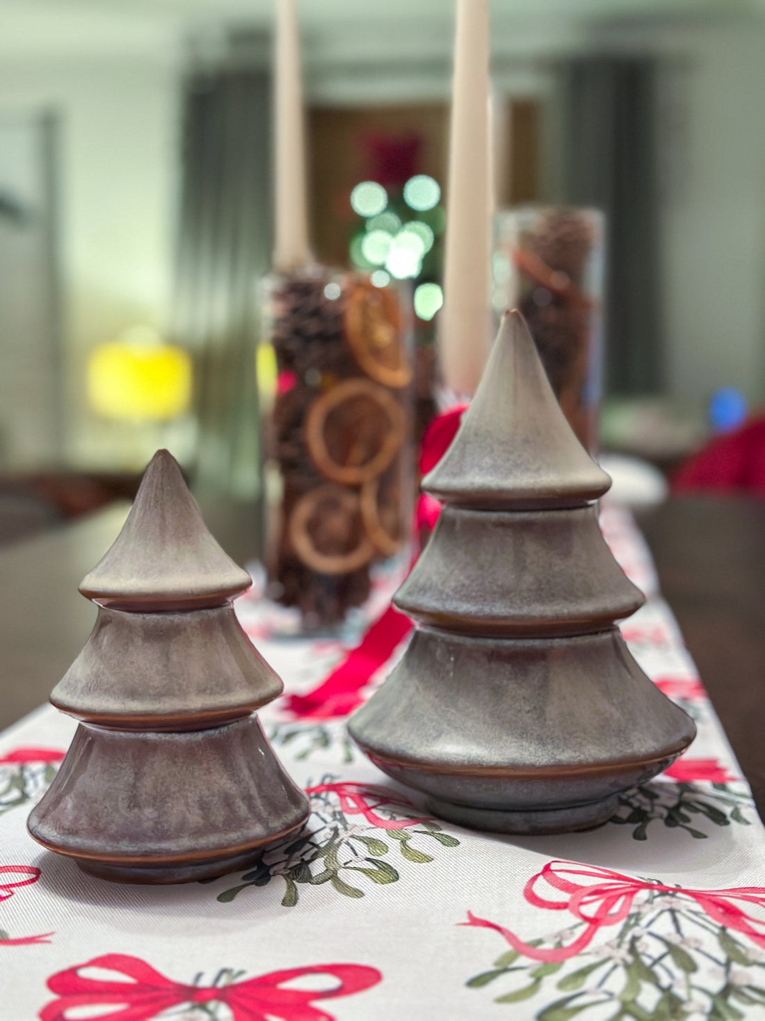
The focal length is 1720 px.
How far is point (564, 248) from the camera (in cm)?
101.3
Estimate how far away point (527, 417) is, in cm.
58.1
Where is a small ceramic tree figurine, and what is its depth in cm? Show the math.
Location: (520, 627)
Endpoints: (508, 317), (524, 831)
Apparent size = √((524 - 508)² + (831 - 317)²) = 514 px
Physical size ≈ 17.2 cm
Distance = focal length · physical size / apparent size = 1720 · 17.2 / 514 = 57.6 cm
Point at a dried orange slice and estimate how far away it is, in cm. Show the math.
Location: (376, 334)
Endpoints: (359, 280), (396, 389)
Apparent size = √((396 - 359)² + (389 - 280)²) = 115 px
Physical size ≈ 5.9 cm
Distance = focal length · physical size / apparent size = 1720 · 5.9 / 115 = 88.2 cm
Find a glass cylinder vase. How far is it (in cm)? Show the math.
Location: (336, 446)
Endpoints: (332, 630), (336, 271)
Apparent size = √((336 - 332)² + (630 - 271)²) = 359 px
Physical size ≈ 18.1 cm
Distance = focal length · physical size / apparent size = 1720 · 18.1 / 359 = 86.7 cm
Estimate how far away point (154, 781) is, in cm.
54.0
